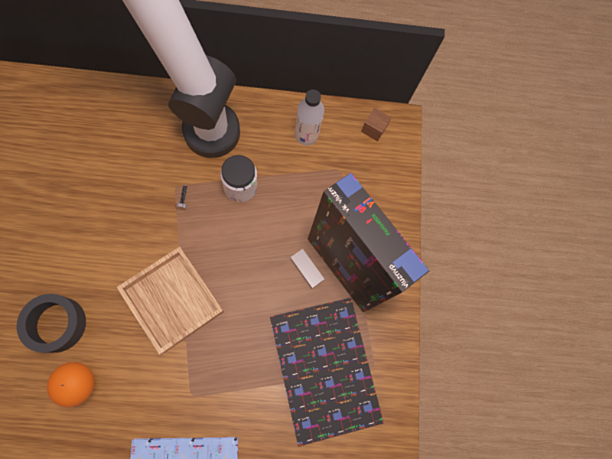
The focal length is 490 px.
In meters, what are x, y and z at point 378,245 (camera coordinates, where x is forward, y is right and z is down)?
(0.727, 0.108, 0.023)

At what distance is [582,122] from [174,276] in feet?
6.145

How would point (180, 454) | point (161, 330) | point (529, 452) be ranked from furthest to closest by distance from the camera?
point (529, 452) → point (161, 330) → point (180, 454)

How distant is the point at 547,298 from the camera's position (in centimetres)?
184.4

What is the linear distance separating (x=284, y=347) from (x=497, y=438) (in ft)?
3.730

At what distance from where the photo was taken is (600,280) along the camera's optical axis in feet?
6.168

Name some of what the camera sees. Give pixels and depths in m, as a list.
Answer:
- jar [239,178]: 0.956 m
- box [362,245]: 0.738 m
- book [325,372]: 0.954 m
- block [375,124]: 1.069 m

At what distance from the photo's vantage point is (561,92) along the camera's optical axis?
209.0 centimetres

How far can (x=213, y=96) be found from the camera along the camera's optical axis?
0.882 metres

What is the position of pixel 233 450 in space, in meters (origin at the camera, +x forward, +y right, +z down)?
(0.903, -0.134, 0.410)

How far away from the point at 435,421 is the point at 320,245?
1055mm

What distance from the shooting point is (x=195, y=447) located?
89.9cm

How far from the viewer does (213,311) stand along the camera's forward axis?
0.977 meters

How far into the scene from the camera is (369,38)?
1071 millimetres

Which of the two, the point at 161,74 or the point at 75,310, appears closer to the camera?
the point at 75,310

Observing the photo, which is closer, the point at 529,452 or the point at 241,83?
the point at 241,83

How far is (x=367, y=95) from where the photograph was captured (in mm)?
1292

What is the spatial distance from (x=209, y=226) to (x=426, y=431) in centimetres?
114.7
